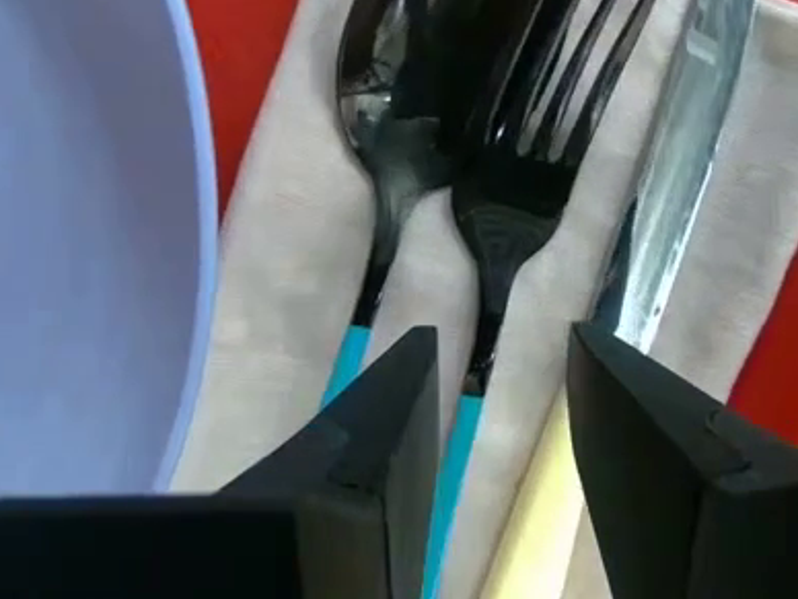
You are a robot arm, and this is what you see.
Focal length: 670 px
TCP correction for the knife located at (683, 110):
42 mm right and 31 mm up
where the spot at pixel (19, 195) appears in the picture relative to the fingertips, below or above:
Above
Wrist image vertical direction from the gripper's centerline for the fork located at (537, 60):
Up
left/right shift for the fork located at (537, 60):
10 mm right
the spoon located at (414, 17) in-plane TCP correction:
14 mm left and 50 mm up
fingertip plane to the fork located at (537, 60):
42 mm
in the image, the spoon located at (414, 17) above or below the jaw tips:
Above
